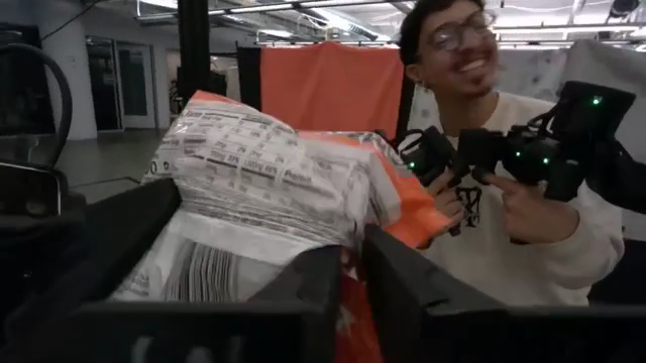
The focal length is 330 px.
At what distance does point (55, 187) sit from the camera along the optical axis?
0.19m

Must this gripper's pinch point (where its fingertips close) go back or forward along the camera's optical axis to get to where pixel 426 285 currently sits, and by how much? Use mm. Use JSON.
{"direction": "back", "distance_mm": 44}

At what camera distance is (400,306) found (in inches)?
2.71

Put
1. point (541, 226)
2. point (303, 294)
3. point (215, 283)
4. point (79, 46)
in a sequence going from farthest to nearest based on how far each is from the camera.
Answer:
point (79, 46), point (541, 226), point (215, 283), point (303, 294)

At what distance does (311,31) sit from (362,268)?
16.936 ft

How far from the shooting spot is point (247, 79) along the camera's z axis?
320.2cm

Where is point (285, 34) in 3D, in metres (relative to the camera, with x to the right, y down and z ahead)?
(-0.580, -2.167, 4.704)

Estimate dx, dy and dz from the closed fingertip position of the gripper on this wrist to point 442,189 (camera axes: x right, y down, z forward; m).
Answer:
(0.146, -0.013, 0.326)

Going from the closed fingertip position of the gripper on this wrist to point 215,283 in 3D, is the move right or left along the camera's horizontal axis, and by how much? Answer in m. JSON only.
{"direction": "left", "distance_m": 0.039}

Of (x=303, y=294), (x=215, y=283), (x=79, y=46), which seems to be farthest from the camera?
(x=79, y=46)

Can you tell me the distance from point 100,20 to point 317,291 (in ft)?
18.82

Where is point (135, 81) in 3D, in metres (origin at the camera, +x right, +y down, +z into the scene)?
(-2.785, -1.522, 4.761)

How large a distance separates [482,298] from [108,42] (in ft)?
18.76

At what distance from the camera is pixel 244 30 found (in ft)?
15.13

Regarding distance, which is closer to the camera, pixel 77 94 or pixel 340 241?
pixel 340 241

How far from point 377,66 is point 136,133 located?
13.695 ft

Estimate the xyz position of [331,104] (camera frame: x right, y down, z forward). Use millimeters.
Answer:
(48, -618, 2516)

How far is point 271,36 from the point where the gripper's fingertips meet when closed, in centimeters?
513.9

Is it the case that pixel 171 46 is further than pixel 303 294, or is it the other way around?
pixel 171 46

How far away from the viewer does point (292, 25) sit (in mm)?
4672

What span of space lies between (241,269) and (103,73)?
5.61 meters

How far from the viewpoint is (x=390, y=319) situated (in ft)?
0.25

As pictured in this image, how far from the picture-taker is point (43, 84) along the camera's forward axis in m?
4.14

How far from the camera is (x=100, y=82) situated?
14.829 feet

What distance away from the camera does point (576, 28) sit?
4007mm

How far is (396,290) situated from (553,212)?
41.8 cm

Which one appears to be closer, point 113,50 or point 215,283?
point 215,283
